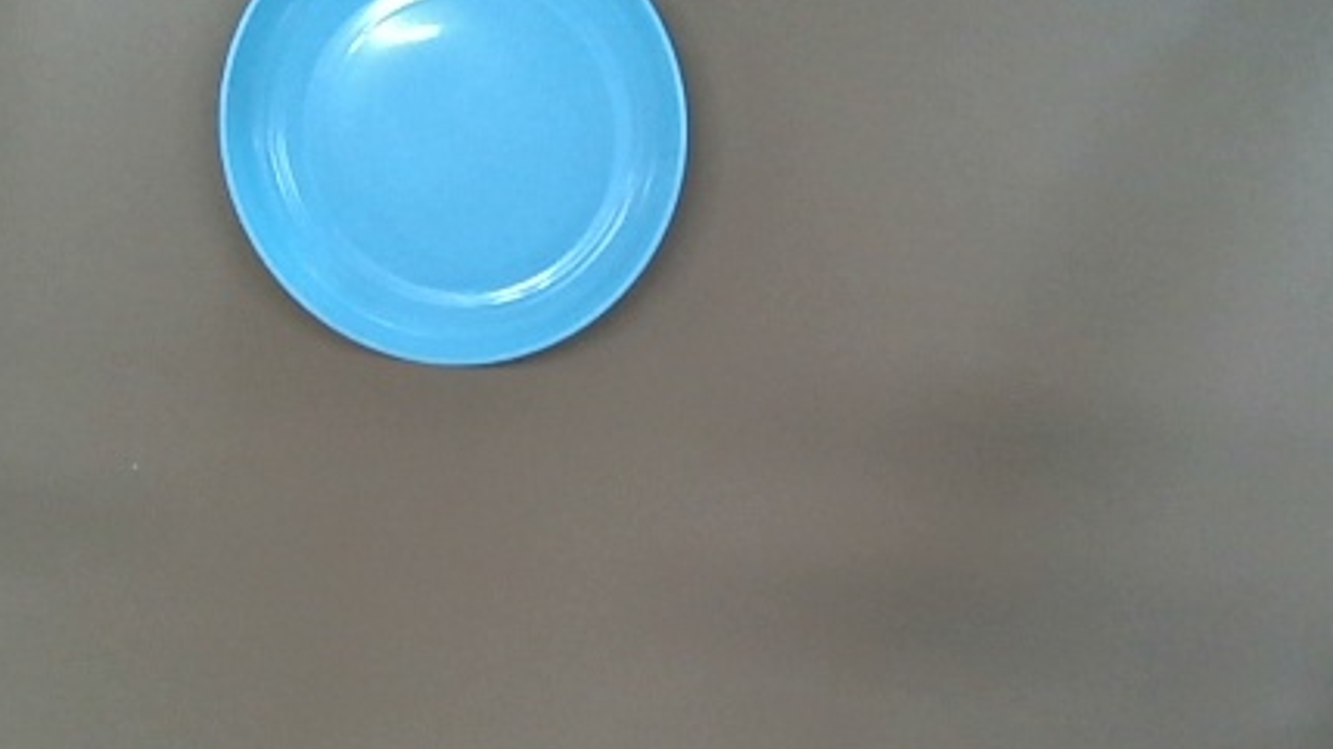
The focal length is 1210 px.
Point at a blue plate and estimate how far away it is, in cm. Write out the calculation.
Pixel: (455, 128)
Edges: (219, 127), (688, 127)
Size in pixels = 688 − 219 = 469 px
Real size ≈ 20.0 cm
Distance = focal length × real size ÷ size in pixels = 1210 × 20.0 ÷ 469 = 51.6 cm
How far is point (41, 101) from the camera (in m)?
0.530
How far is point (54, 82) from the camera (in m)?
0.528
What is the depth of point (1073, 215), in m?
0.535
